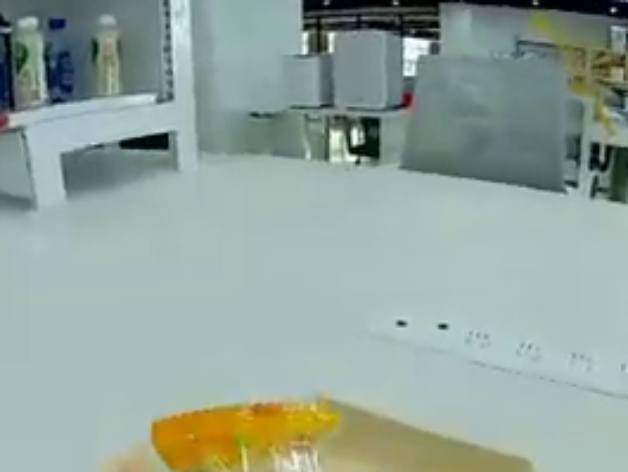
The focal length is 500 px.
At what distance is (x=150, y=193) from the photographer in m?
0.83

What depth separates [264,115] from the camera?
9.196 ft

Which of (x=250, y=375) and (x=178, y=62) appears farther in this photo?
(x=178, y=62)

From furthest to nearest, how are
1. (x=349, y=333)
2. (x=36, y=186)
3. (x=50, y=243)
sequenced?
(x=36, y=186), (x=50, y=243), (x=349, y=333)

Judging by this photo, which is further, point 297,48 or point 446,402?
point 297,48

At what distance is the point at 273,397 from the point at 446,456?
0.413 feet

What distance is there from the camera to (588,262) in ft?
1.70

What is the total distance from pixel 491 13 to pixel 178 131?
219.65 inches

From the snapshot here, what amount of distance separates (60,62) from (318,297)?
2.979 ft

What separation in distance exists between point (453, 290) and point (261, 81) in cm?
282.4

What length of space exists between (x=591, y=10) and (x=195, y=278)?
6.33 metres

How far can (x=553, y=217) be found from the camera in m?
0.69

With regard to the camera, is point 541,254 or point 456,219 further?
point 456,219

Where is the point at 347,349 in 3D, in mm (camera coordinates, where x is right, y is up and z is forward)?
(25, -82, 357)

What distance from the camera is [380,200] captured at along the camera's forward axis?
77.0 centimetres

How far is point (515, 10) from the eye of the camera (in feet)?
17.14

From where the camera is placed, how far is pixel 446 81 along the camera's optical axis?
52.13 inches

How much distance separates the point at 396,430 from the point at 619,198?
7.280 ft

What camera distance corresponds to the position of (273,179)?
0.93 meters

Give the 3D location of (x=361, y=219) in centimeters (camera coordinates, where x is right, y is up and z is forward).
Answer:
(6.4, 2.3, 67.5)

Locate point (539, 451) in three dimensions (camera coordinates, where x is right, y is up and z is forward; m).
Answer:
(0.131, -0.119, 0.245)

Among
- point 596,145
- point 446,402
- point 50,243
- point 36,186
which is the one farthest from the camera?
point 596,145

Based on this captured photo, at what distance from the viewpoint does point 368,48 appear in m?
2.29
